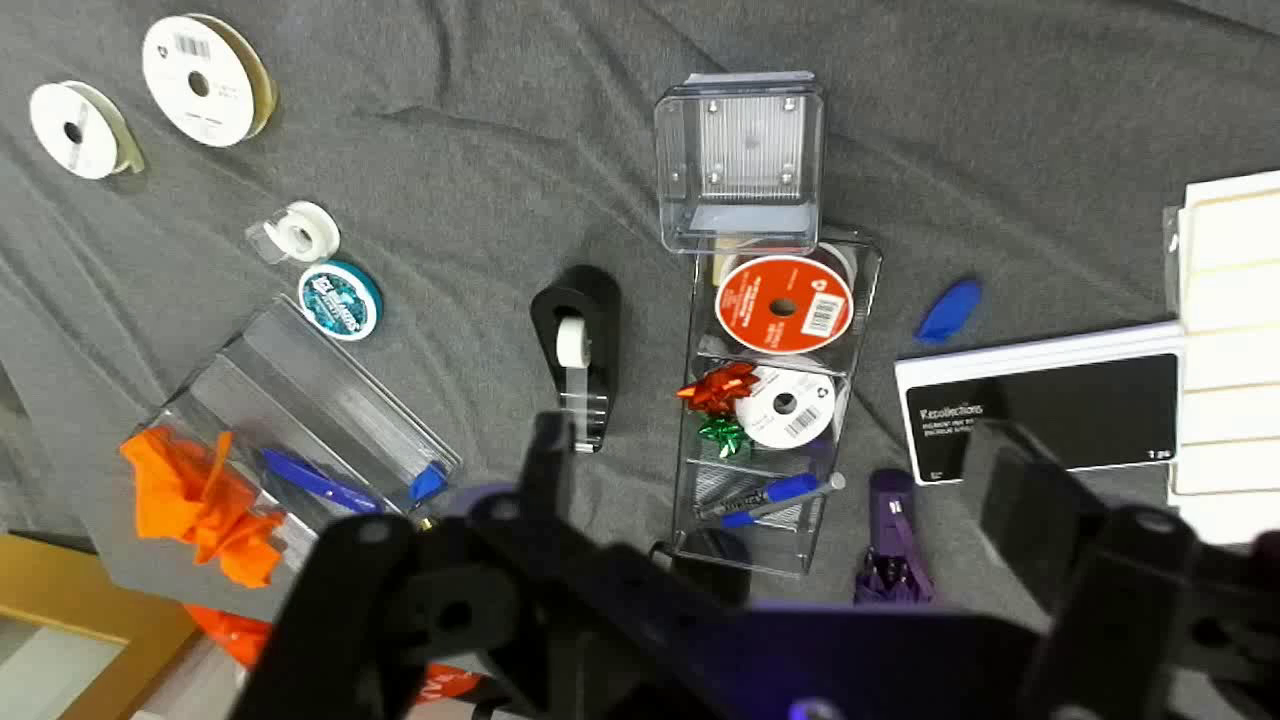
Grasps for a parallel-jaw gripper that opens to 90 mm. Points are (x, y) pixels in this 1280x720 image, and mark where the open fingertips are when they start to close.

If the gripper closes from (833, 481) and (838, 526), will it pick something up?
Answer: No

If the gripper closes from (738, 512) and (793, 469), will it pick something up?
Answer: No

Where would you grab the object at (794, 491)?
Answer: [[747, 465], [794, 511]]

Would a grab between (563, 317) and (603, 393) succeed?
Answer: No

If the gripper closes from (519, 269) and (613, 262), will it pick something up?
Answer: No

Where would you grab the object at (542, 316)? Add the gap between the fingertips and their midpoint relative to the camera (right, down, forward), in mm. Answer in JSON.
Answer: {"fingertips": [[535, 343], [630, 348]], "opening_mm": 85, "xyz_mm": [-50, -15, 629]}

